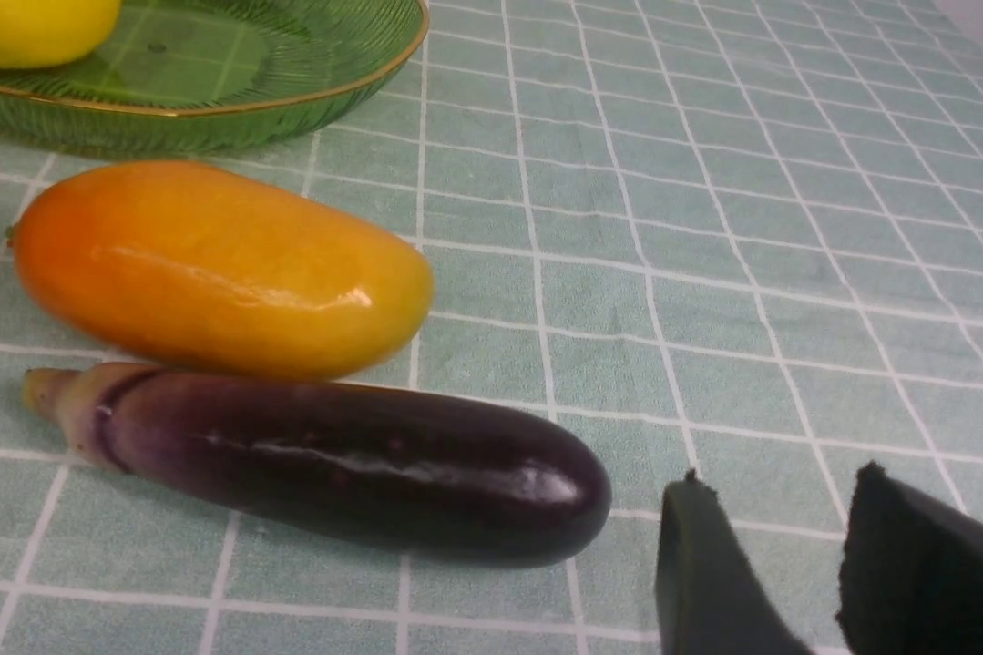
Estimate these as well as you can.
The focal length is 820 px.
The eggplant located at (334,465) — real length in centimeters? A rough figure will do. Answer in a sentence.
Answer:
I'd put the eggplant located at (334,465) at 13 cm.
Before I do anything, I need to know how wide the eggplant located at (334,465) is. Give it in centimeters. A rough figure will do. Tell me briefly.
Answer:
4 cm or so.
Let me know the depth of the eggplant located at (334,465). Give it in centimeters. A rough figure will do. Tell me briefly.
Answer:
About 20 cm.
